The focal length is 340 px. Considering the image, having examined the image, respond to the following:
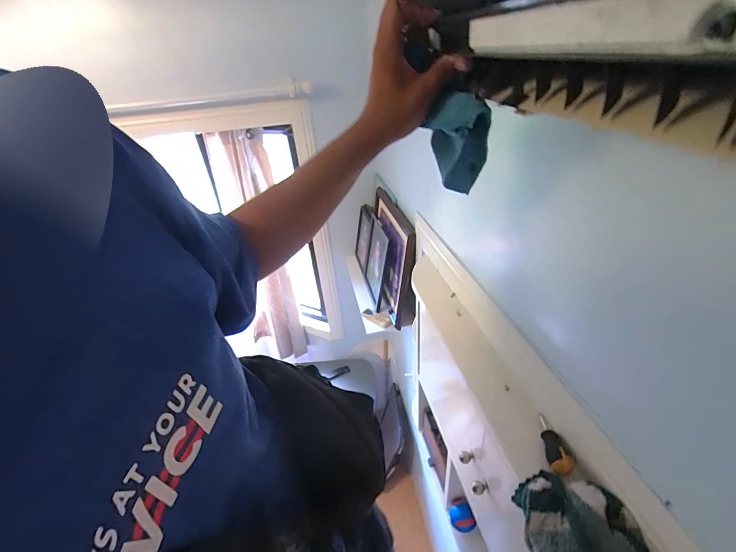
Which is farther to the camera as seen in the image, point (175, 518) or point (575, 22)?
point (175, 518)

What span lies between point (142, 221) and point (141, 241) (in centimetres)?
1.5

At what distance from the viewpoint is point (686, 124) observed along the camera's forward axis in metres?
0.20

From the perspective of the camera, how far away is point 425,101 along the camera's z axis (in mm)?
364

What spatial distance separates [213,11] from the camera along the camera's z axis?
1250 millimetres

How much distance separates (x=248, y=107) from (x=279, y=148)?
0.23 meters

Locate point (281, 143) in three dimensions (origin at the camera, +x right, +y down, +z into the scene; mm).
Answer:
(-407, -621, 1596)

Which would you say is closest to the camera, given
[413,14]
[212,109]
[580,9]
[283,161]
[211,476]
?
[580,9]

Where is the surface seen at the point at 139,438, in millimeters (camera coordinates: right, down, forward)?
(-128, 91, 191)

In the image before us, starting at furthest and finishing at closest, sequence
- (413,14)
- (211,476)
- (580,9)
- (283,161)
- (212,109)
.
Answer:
(283,161)
(212,109)
(413,14)
(211,476)
(580,9)

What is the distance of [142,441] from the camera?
19.2 cm

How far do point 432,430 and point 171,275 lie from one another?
1043mm

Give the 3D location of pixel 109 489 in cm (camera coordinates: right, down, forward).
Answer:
(-13.3, 11.0, 17.6)

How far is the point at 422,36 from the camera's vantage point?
0.39 m

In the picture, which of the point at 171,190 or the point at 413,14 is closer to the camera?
the point at 171,190

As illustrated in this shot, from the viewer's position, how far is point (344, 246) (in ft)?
6.21

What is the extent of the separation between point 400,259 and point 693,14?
115.0 centimetres

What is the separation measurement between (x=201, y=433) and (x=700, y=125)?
36.4 cm

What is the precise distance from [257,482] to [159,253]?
0.21 m

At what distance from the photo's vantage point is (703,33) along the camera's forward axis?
13.3 cm

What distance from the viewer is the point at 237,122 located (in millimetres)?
1464

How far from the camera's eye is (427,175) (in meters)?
1.38
